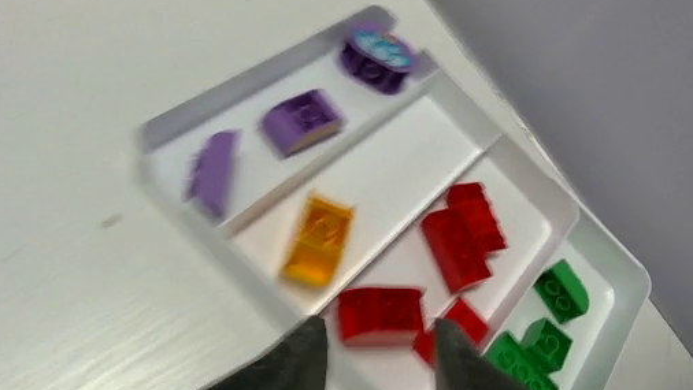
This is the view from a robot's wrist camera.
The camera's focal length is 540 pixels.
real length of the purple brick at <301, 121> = 56 millimetres
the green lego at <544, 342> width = 39 millimetres
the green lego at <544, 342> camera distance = 427 millimetres
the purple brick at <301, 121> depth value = 406 millimetres
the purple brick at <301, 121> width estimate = 38 millimetres
